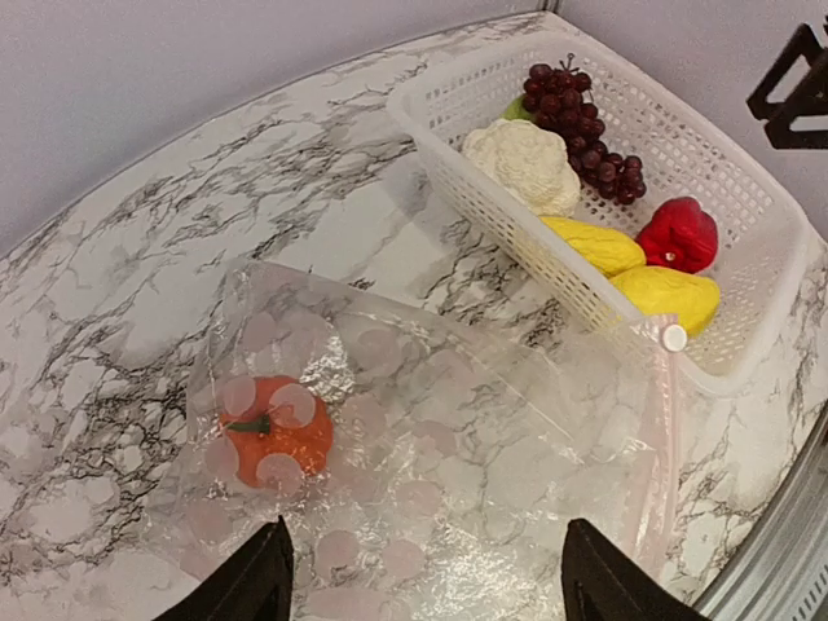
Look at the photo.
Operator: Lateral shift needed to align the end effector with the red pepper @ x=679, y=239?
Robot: 21.9 cm right.
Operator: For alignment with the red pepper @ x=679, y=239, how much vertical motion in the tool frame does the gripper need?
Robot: 1.3 cm up.
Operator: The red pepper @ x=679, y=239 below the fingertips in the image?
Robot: No.
